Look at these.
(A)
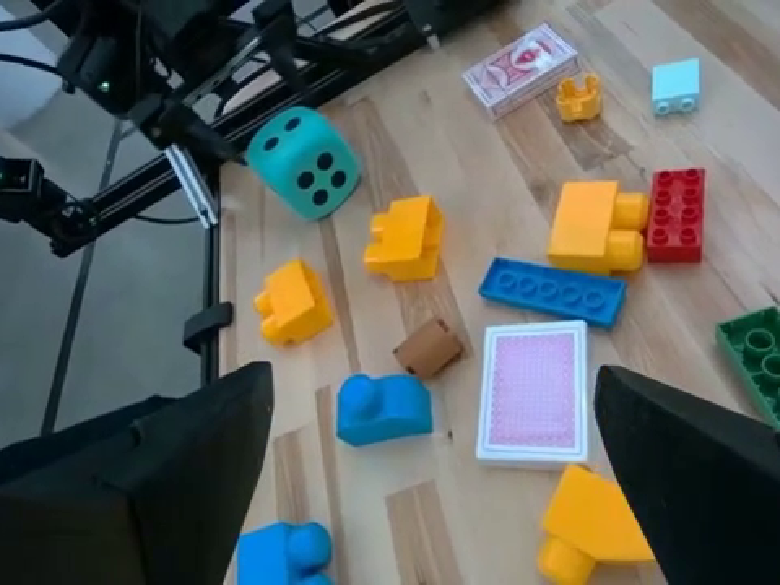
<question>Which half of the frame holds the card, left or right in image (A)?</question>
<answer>right</answer>
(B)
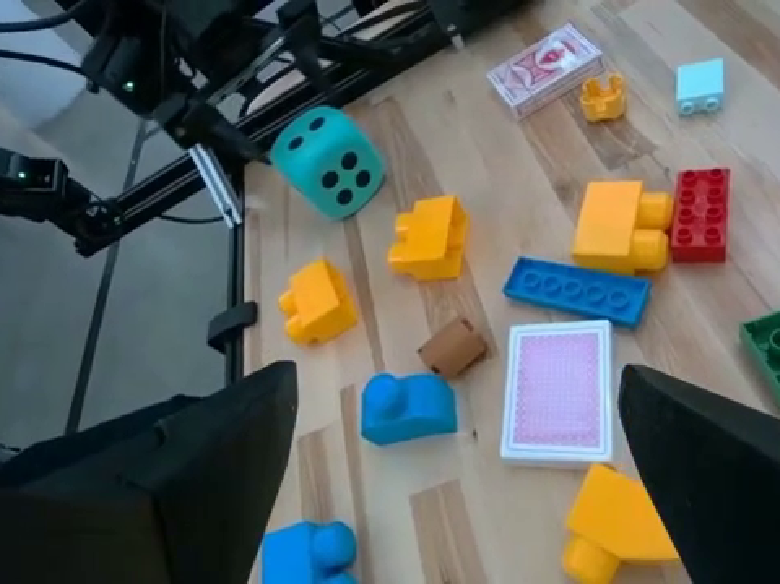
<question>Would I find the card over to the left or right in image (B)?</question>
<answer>right</answer>
